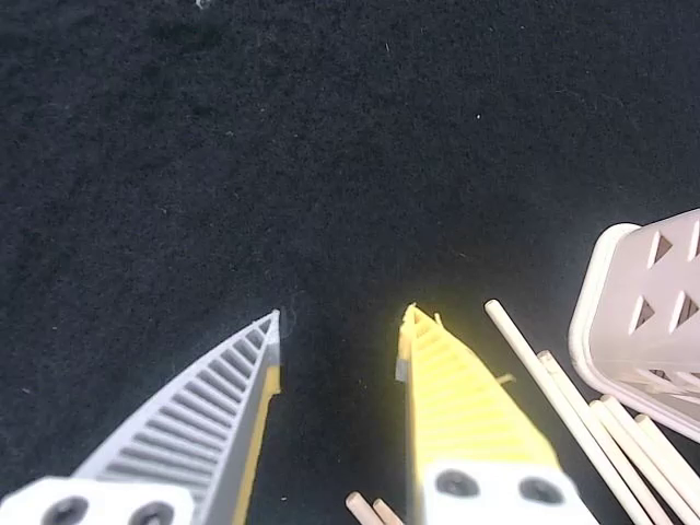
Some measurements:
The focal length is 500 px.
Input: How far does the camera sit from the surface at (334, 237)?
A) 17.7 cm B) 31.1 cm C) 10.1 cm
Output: A
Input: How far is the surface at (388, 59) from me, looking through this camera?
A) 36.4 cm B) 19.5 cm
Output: B
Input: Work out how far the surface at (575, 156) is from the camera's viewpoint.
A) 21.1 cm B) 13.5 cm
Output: A
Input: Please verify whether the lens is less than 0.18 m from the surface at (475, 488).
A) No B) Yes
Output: B
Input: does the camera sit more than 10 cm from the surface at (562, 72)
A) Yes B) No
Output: A
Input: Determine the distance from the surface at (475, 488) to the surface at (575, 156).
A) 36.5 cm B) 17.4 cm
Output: B
